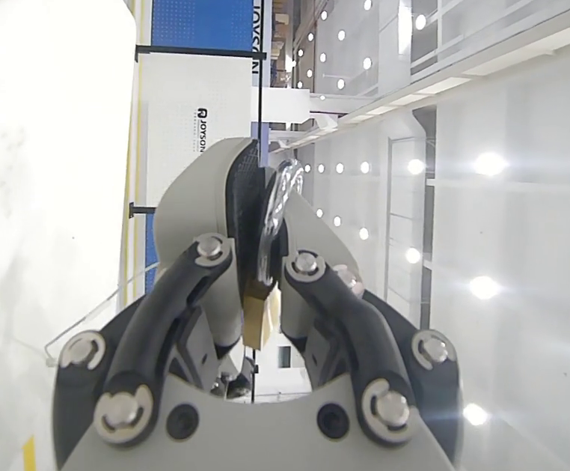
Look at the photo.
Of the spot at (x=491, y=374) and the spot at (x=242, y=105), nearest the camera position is the spot at (x=242, y=105).
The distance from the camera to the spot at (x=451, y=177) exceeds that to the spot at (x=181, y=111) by 3.99 meters.
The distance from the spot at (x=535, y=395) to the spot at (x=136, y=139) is 6.82 meters.
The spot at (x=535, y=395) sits 5.96 meters from the camera.
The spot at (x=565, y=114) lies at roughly 5.13 meters from the camera.
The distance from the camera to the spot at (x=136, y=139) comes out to 2.95 meters.
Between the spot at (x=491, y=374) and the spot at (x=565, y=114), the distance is 4.42 meters.
